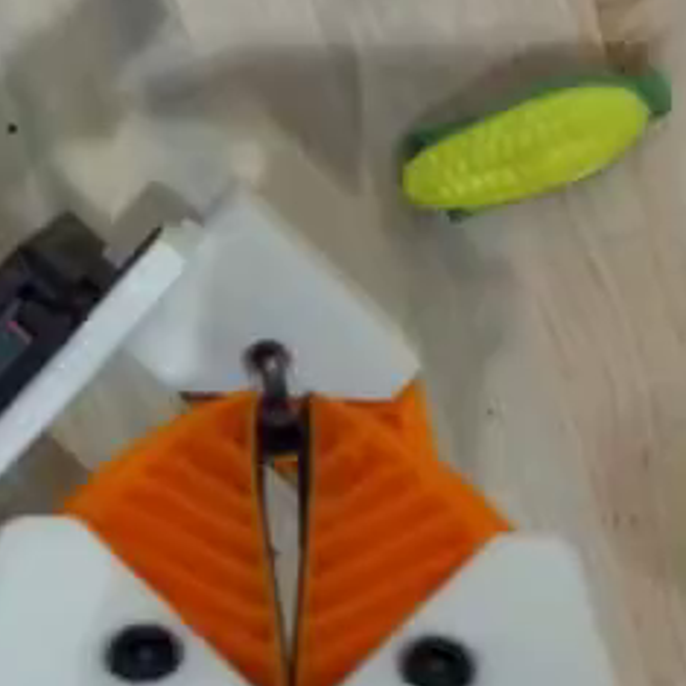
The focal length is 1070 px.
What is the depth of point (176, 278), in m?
0.217
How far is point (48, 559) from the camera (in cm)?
15.3
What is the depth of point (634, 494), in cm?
41.8
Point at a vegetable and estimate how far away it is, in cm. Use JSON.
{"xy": [529, 147], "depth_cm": 35.6}
